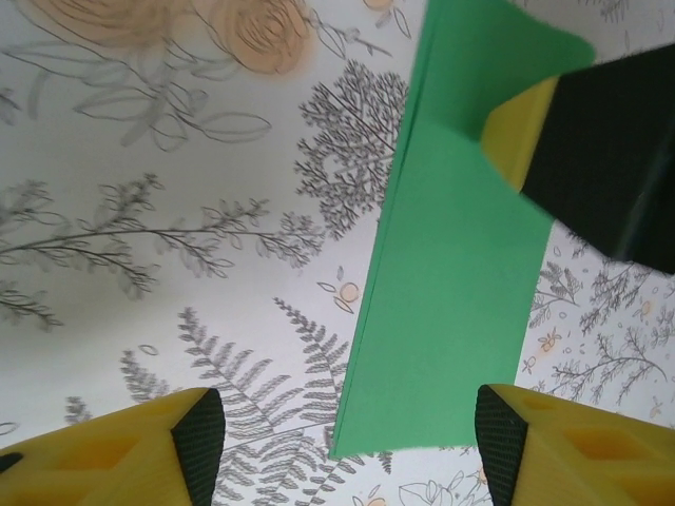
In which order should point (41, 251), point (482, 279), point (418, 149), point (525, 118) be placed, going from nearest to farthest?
point (41, 251), point (525, 118), point (418, 149), point (482, 279)

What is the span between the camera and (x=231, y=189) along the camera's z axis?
0.405ft

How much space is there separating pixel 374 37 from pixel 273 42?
0.036m

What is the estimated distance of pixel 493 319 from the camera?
0.618 ft

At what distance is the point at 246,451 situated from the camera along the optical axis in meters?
0.141

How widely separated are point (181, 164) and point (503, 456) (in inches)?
4.20

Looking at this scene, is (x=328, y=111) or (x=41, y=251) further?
(x=328, y=111)

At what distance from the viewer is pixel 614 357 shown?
0.824 feet

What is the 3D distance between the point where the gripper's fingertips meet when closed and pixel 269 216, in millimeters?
64

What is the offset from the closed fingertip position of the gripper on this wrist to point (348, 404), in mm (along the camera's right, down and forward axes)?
(1, 24, 65)

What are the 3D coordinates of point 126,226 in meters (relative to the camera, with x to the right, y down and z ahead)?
(-0.059, -0.008, 0.112)

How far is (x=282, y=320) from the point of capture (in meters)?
0.139

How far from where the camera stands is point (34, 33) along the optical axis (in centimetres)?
9.6

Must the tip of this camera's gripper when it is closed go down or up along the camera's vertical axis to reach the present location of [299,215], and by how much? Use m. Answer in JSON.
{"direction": "up", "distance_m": 0.047}

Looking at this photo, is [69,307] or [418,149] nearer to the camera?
[69,307]

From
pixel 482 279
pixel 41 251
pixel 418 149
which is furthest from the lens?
pixel 482 279

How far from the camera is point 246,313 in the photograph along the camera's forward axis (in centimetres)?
13.3

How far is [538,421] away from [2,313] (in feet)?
0.407

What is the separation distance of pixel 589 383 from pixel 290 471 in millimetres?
189

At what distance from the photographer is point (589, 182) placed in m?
0.116

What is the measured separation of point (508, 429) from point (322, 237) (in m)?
0.084

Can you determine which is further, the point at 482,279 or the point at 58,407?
the point at 482,279

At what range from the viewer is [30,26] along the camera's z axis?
9.5cm

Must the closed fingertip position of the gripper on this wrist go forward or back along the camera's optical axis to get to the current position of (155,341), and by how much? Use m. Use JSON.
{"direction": "forward", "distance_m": 0.027}

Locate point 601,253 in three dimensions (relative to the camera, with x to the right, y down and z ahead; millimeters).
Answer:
(73, 0, 114)

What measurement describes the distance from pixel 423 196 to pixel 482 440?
93 millimetres

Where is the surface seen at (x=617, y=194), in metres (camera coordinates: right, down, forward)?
(0.075, -0.016, 0.111)
